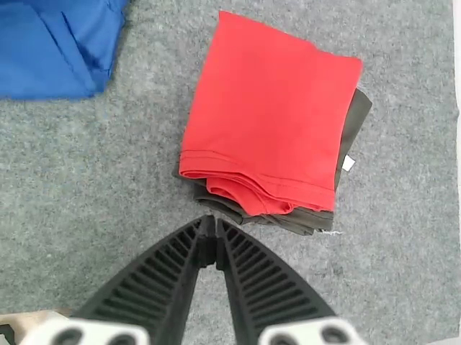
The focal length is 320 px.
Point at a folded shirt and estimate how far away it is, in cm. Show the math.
Location: (269, 136)
Edge pixels: (241, 223), (301, 39)
Apparent size = sqrt((301 - 241)**2 + (223 - 39)**2) = 194 px
Actual size ~ 18.6 cm
Distance = focal length * actual size / apparent size = 320 * 18.6 / 194 = 30.7 cm
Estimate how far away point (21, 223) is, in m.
0.252
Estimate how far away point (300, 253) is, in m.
0.344
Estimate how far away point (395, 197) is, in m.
0.396
